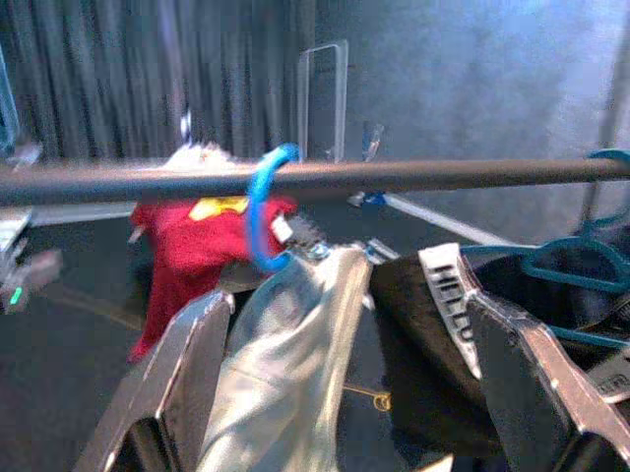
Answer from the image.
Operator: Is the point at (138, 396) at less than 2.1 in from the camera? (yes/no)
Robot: No
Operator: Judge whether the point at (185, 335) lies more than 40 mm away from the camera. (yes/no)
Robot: Yes
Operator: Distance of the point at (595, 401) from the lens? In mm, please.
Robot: Approx. 68 mm
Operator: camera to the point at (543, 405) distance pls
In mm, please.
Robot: Approx. 72 mm
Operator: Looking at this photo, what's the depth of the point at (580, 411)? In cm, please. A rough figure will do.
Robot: Approx. 7 cm
